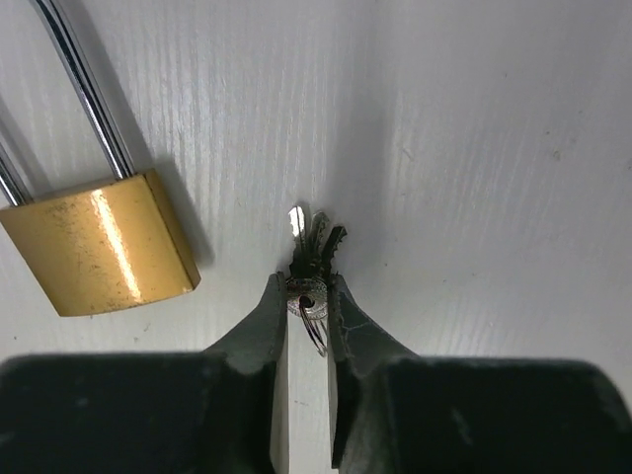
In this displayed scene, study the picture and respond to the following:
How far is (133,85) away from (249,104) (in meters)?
0.037

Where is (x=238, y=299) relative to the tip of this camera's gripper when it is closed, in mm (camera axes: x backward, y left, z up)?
(-8, 30, -8)

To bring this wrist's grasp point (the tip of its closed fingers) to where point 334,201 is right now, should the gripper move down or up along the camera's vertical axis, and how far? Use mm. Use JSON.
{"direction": "up", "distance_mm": 30}

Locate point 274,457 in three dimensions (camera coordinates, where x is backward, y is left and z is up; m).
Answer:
(-0.064, 0.007, -0.037)

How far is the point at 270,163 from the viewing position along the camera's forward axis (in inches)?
5.21

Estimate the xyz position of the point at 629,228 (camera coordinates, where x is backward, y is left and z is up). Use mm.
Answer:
(-141, -116, 4)

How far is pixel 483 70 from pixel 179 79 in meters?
0.095

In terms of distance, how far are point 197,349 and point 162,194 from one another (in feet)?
0.247

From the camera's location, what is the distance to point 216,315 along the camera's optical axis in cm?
16.1

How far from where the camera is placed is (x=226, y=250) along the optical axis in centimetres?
14.7

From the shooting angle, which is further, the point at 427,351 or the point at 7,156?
the point at 427,351

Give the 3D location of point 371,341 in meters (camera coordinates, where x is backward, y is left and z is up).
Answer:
(-0.084, -0.012, -0.022)

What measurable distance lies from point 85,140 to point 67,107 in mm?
11

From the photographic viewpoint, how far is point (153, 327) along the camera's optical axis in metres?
0.165

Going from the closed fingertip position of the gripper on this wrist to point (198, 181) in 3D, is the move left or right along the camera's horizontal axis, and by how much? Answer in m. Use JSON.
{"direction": "left", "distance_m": 0.039}

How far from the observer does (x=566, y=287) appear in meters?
0.153

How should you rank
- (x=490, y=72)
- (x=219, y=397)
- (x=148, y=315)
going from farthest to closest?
(x=148, y=315), (x=490, y=72), (x=219, y=397)

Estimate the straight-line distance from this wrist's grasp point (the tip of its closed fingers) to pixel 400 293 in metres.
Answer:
0.037

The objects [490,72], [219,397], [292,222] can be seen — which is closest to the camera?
[219,397]

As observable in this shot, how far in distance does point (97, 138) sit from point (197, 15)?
0.050m

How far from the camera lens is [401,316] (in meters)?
0.160

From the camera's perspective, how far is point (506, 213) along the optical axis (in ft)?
0.457

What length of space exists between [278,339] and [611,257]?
137 mm

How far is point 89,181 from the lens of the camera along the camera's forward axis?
0.443 ft

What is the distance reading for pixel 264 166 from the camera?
0.133m

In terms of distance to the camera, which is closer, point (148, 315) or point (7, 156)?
point (7, 156)
